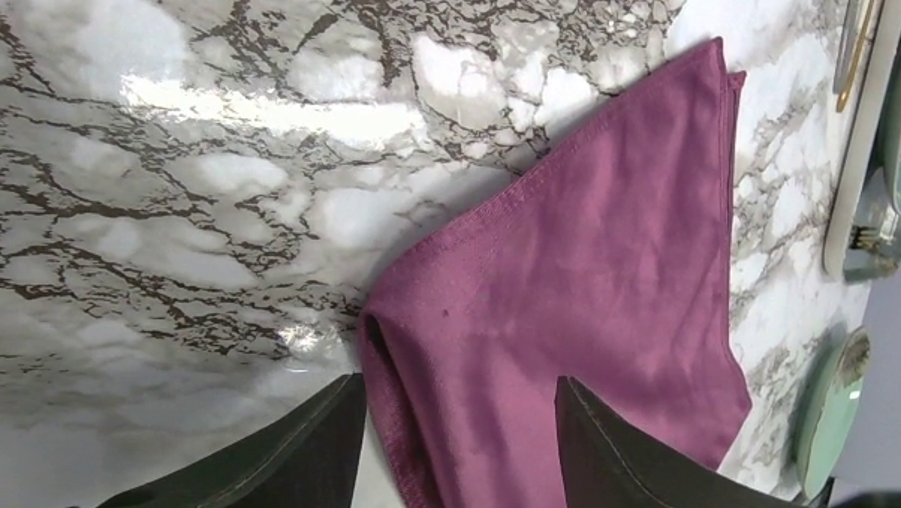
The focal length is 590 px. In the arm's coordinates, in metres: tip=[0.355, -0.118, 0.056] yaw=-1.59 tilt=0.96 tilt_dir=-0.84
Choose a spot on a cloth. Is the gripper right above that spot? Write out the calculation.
Cloth: pixel (587, 274)
Spot straight below the gripper: (369, 354)
Gap right in the image ≈ 0.108 m
Gap up in the image ≈ 0.008 m
Image right, in the arm's axes = (cos(yaw), sin(yaw)) = (cos(-1.59), sin(-1.59)) = (-0.019, -1.000)
Image up, in the arm's axes = (-sin(yaw), cos(yaw)) = (1.000, -0.019)
Move = gap right × image right + gap up × image up = 0.108 × (-0.019, -1.000) + 0.008 × (1.000, -0.019) = (0.006, -0.108) m
Target = tip + move = (0.355, -0.118) + (0.006, -0.108) = (0.361, -0.226) m
Length of the move = √(0.006² + (-0.108)²) = 0.108 m
Lined up (within 0.02 m)? 0.108 ≥ 0.02, so no
